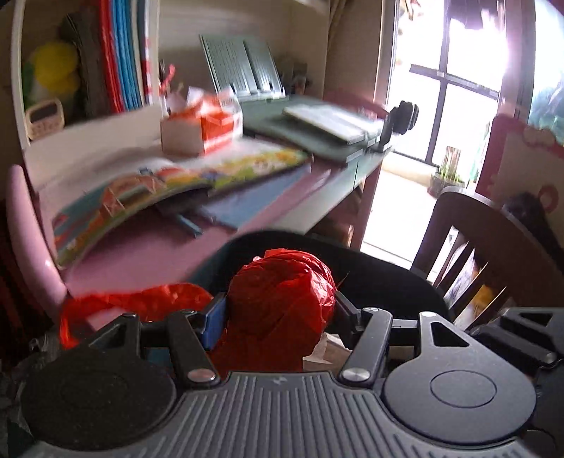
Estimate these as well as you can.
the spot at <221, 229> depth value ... 10.3 inches
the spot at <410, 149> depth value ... 92.9 inches
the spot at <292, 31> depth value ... 35.8 inches
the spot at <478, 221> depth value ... 12.8 inches
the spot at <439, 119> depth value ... 80.4 inches
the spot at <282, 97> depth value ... 31.0 inches
